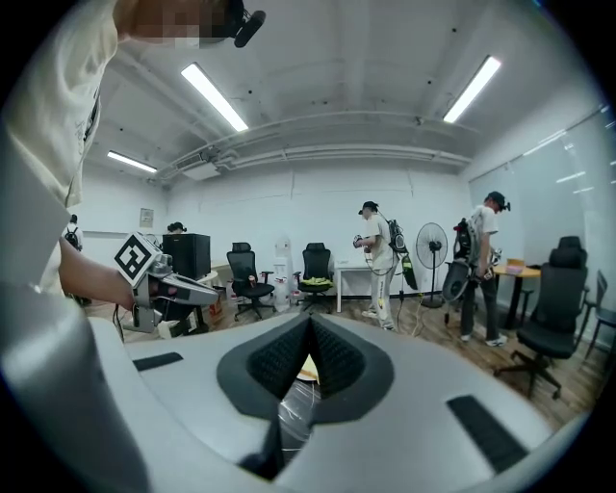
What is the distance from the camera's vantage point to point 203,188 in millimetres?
3199

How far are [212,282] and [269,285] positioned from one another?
1.96 metres

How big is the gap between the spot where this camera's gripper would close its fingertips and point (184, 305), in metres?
0.23

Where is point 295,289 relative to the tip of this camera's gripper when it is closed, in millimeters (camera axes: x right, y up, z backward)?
(-254, -774, -2537)

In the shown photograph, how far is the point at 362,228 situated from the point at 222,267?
2692mm

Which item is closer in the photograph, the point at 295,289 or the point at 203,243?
the point at 203,243

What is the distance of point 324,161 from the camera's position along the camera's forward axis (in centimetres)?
275.4

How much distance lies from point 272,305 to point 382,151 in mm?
3267

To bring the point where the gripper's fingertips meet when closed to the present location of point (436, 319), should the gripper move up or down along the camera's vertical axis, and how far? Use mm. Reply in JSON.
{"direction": "down", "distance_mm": 993}

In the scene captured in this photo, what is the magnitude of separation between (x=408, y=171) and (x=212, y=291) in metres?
3.50

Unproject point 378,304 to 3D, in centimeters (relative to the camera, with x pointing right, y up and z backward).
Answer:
(79.7, -69.3, -153.2)

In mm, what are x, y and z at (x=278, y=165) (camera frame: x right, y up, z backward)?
(-681, 1739, -2903)

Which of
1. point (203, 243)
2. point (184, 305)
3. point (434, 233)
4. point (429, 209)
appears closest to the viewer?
point (184, 305)

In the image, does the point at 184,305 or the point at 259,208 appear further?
the point at 259,208

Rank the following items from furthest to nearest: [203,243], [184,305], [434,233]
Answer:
[434,233] > [203,243] > [184,305]

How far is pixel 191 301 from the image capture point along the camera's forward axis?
187 millimetres

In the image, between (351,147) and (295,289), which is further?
(295,289)

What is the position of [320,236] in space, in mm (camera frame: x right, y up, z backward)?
(208, 164, -2737)

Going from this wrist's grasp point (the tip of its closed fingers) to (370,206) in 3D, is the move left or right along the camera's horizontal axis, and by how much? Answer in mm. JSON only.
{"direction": "right", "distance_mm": 792}

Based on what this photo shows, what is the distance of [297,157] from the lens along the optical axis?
2426 mm

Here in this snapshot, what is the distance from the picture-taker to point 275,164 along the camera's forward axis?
291.3 centimetres

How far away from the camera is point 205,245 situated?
4.762 ft

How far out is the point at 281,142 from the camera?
2624 millimetres

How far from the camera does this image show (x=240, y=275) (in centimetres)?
211.2

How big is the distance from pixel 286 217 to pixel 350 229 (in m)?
1.27

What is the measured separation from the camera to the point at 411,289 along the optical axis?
8.032 feet

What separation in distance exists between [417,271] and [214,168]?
473.9cm
